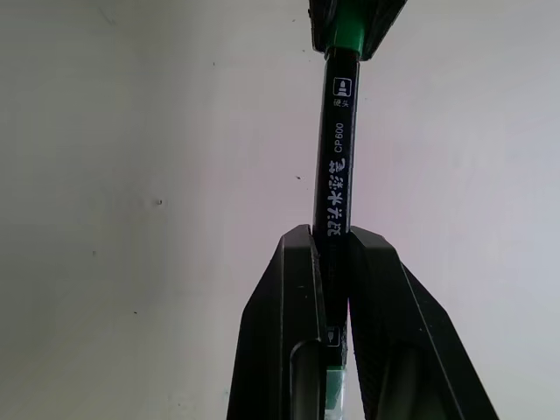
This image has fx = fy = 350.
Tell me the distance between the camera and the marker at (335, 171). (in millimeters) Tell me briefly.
Maybe 88mm.
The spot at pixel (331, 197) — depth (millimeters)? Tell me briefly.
Estimated at 88mm.
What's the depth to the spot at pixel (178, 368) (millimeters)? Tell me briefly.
Roughly 117mm from the viewpoint.
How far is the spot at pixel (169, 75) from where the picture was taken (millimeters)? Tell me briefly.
Maybe 132mm.
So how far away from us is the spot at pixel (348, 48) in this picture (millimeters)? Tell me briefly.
About 91mm.
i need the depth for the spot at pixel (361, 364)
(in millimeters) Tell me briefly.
Estimated at 73mm.
